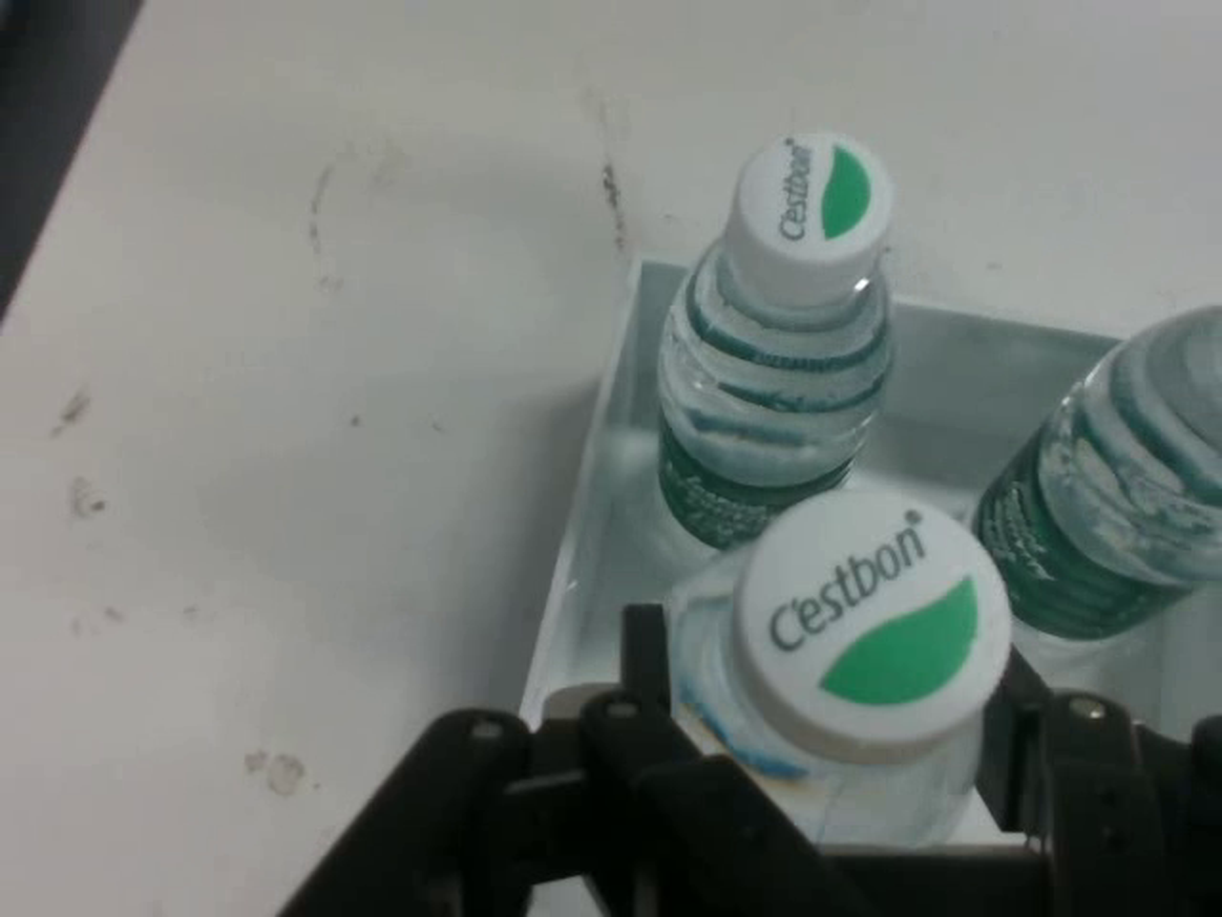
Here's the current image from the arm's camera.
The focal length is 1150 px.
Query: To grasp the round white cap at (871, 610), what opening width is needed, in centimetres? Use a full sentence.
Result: The width of the round white cap at (871, 610) is 3.4 centimetres.
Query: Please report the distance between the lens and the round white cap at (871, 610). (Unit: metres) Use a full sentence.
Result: The range from the camera to the round white cap at (871, 610) is 0.145 metres.
